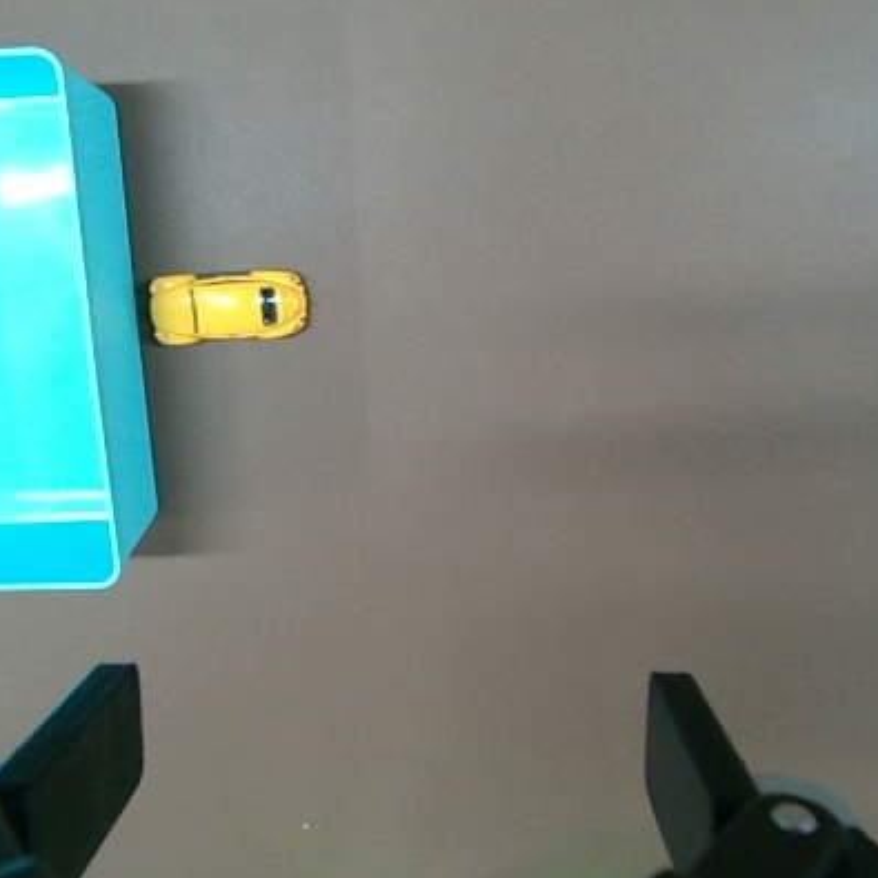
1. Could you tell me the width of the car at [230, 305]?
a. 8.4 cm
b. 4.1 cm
b
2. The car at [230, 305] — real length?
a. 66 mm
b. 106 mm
b
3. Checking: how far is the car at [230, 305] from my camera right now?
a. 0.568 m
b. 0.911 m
a
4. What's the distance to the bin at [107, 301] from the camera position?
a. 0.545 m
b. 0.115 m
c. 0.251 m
a
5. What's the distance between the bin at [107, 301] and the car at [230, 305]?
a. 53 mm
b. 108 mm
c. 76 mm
c
